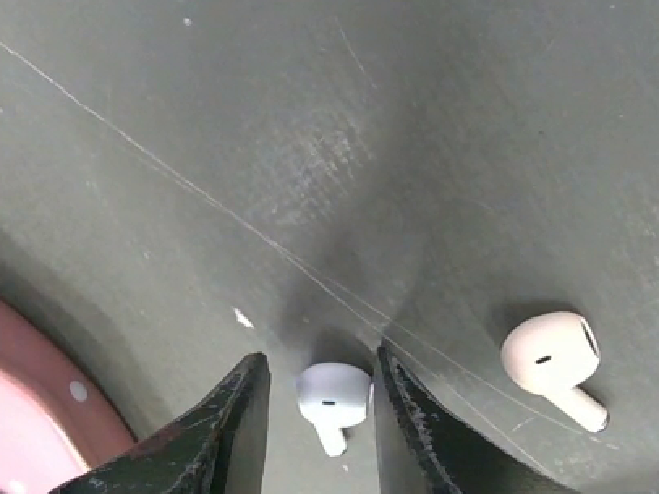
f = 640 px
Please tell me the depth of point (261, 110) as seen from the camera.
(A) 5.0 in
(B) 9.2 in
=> A
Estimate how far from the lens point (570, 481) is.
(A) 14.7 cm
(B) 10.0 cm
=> A
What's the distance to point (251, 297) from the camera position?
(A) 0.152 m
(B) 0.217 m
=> A
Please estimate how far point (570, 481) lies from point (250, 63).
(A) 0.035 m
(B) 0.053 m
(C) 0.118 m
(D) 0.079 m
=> C
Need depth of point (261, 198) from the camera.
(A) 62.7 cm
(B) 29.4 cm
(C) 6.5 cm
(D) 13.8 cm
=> D
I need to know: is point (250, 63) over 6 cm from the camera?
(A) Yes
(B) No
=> A
